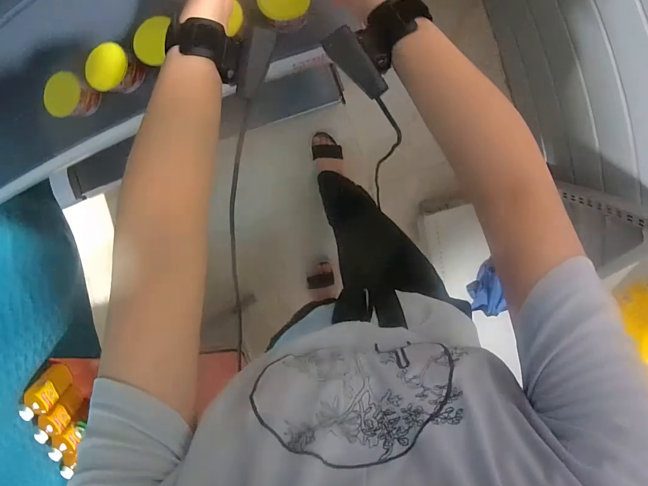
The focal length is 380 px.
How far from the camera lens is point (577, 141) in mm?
859

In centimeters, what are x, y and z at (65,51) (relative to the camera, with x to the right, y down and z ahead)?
(-42.0, -31.5, 45.3)

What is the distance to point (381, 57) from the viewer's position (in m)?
0.290

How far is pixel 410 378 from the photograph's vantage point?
0.762 feet

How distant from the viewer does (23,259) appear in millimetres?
715

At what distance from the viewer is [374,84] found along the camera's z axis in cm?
30.6

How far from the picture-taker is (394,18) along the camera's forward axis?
26.5 centimetres

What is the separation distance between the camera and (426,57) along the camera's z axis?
0.864 feet

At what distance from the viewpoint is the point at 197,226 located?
0.260m

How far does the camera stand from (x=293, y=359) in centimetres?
28.1
